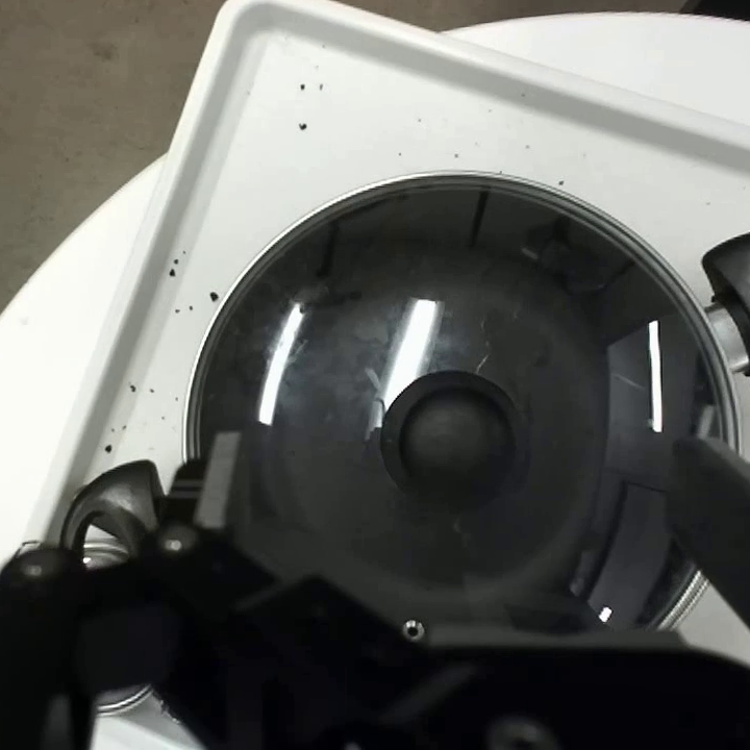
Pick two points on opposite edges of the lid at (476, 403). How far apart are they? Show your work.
Physical size ≈ 24.1 cm
Endpoints: (190, 410), (714, 399)
Size in pixels = √((714 − 190)² + (410 − 399)²) = 524 px
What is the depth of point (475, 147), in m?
0.460
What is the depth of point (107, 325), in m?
0.469
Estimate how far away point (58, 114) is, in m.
1.271
